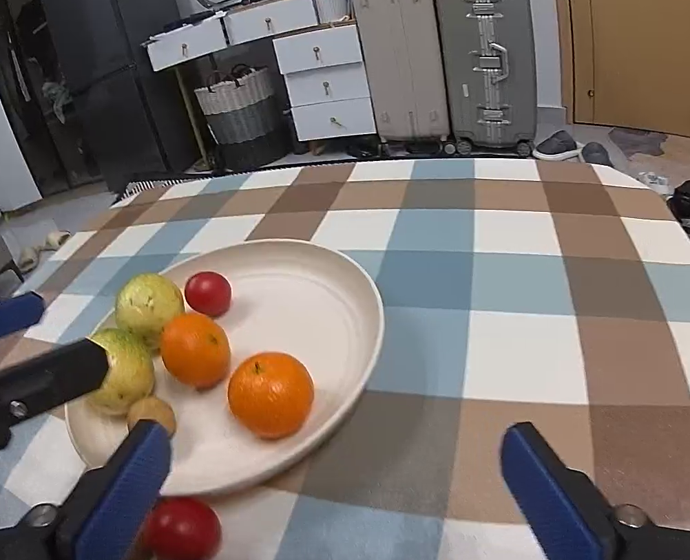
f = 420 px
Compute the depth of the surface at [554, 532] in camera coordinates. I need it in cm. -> The camera is 7.2 centimetres from the surface at [554, 532].
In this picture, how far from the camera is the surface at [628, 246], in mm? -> Around 276 millimetres.
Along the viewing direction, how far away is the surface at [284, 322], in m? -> It's 0.271 metres away.
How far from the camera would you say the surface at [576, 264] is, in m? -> Close to 0.271 metres.
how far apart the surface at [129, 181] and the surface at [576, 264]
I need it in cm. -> Looks like 236.6 centimetres.
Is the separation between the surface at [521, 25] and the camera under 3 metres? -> Yes.
